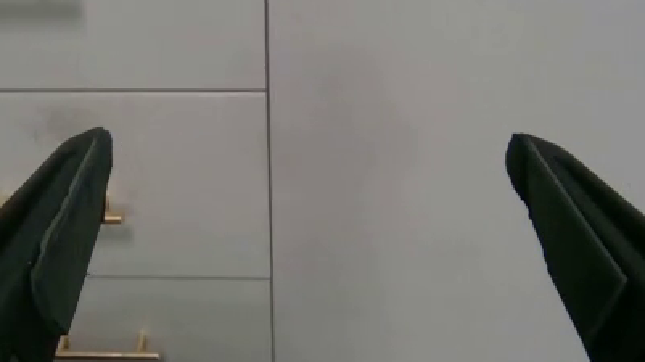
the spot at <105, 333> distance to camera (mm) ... 634
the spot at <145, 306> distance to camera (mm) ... 600
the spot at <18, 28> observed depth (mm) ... 357
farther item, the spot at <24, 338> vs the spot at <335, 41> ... spot at <335, 41>
